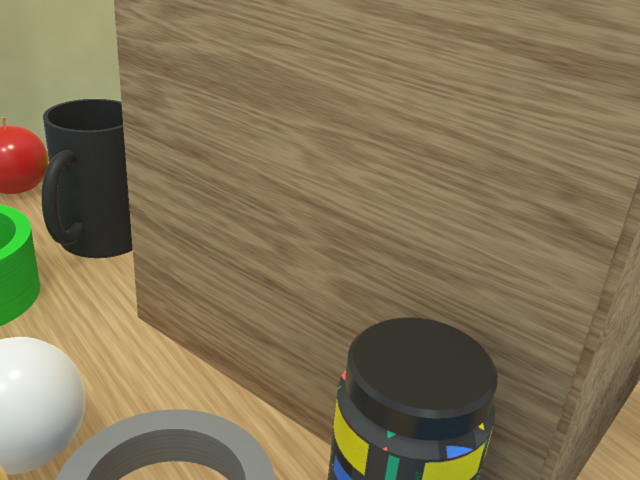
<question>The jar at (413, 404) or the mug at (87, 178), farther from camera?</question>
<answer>The mug is the more distant one.</answer>
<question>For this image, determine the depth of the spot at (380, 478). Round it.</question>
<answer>I'd say 0.26 metres.</answer>
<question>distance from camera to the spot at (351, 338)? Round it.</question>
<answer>It's about 0.35 metres away.</answer>
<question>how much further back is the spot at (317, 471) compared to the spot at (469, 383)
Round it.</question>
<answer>About 0.12 metres.</answer>
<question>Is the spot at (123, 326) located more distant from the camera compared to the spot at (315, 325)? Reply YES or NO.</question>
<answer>YES</answer>
